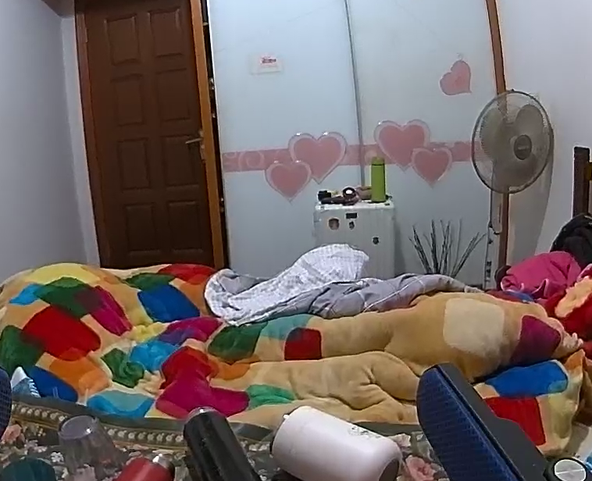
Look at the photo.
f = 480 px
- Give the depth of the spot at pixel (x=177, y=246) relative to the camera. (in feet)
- about 9.9 feet
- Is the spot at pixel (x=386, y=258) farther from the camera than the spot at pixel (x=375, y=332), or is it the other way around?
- the spot at pixel (x=386, y=258)
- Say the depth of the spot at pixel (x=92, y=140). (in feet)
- about 9.3 feet
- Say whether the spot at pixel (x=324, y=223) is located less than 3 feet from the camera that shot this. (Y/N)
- N
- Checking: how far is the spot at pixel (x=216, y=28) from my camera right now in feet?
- about 7.1 feet
